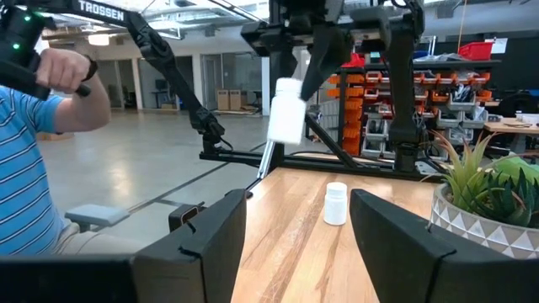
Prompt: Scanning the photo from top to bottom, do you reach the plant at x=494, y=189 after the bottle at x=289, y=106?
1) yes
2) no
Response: 1) yes

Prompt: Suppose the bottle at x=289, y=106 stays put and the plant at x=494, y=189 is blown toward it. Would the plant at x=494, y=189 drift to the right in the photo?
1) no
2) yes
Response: 1) no

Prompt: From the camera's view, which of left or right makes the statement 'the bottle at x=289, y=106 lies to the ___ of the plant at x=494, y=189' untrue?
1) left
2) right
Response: 2) right

